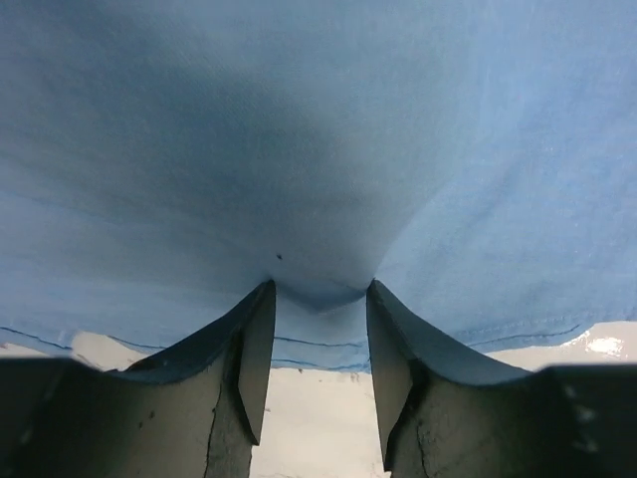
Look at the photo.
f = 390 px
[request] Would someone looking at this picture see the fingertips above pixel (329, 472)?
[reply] Yes.
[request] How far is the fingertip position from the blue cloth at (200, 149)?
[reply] Measured from the fingertips, the blue cloth is 6.7 centimetres away.
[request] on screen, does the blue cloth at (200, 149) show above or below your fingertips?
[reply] The blue cloth at (200, 149) appears above the fingertips in the picture.
